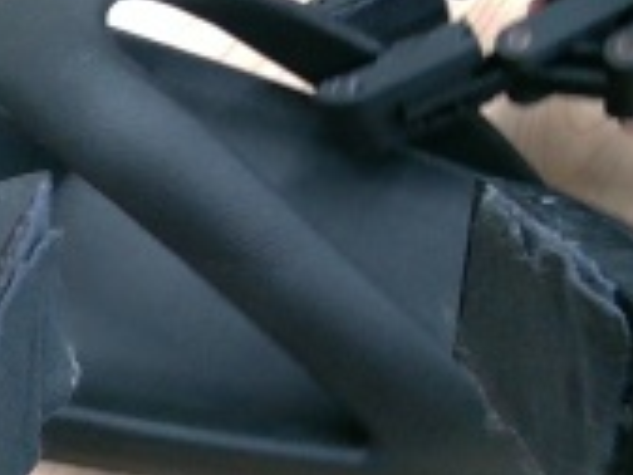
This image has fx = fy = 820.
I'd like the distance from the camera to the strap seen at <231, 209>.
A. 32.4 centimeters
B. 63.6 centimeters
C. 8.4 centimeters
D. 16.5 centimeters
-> D
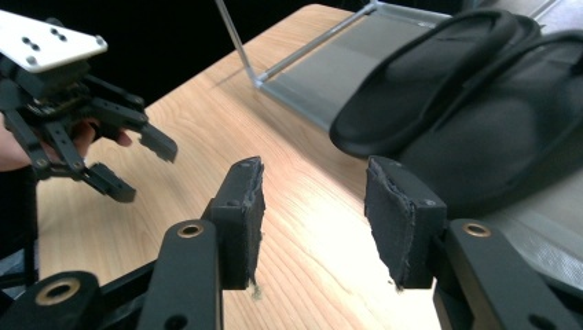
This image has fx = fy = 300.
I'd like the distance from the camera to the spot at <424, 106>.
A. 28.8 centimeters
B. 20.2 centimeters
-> A
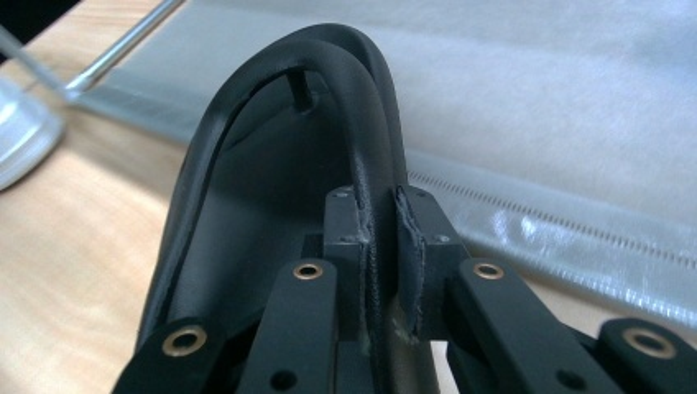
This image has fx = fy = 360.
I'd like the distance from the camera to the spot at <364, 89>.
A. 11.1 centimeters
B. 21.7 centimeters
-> A
